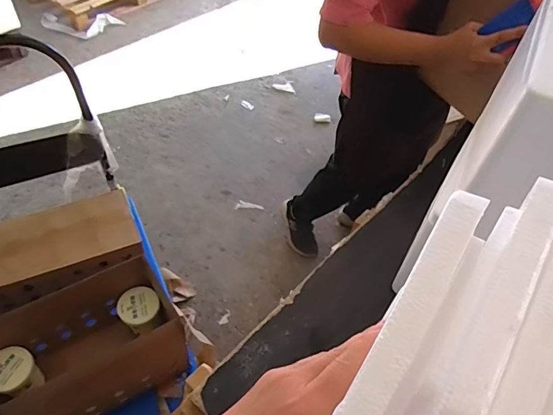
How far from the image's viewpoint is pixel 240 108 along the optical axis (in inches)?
85.91

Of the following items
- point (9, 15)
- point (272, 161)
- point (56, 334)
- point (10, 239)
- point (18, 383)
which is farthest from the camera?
point (9, 15)

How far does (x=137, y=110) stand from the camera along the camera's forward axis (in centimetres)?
214.8

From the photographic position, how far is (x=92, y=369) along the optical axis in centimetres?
95.1

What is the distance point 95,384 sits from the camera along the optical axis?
37.80 inches

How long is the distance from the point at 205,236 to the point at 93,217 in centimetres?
53.2

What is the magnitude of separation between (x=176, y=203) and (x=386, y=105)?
978 mm

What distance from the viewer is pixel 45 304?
1012 millimetres

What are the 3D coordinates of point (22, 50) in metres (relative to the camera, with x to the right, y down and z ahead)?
(-1.345, -0.822, 2.262)

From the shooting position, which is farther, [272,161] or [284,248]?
[272,161]

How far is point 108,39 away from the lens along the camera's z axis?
8.561ft

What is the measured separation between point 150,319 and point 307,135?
1320 mm

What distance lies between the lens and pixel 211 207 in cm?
181.7

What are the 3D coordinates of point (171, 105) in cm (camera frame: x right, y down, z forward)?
(-53.6, -50.9, 217.7)

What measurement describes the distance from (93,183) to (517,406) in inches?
77.76

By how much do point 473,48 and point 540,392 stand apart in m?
0.775

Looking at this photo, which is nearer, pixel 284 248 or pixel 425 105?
pixel 425 105

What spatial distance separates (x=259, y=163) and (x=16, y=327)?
1.246m

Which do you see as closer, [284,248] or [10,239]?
[10,239]

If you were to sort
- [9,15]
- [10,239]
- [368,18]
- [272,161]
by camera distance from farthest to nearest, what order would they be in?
[9,15], [272,161], [10,239], [368,18]

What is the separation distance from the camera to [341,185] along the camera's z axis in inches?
55.27

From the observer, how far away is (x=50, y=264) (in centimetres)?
122.1

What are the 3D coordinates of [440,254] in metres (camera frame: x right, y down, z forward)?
(0.088, 0.026, 0.234)
